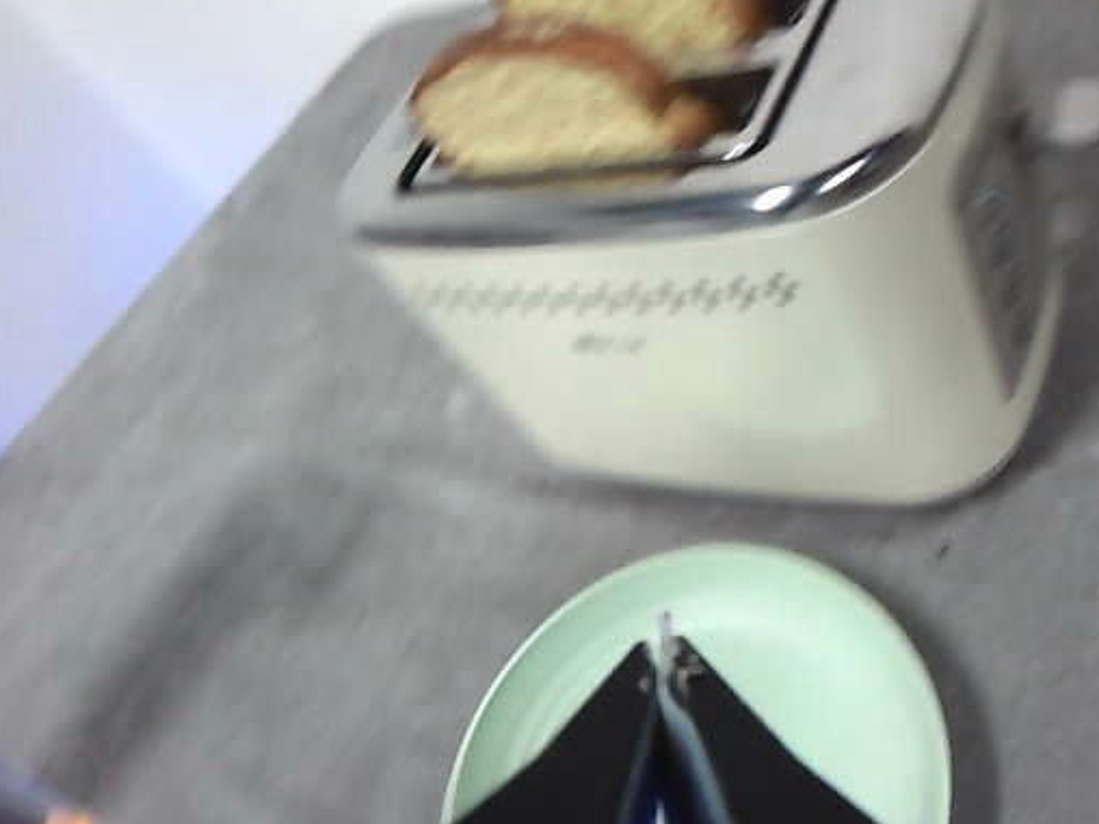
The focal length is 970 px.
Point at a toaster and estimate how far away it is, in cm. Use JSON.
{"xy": [808, 306], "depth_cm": 31.1}
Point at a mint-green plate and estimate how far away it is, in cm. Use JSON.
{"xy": [808, 647], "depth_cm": 39.7}
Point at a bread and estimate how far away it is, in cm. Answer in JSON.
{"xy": [533, 96], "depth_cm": 32.3}
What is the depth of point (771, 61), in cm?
32.1
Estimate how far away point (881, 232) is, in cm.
28.9
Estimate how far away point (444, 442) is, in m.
0.577
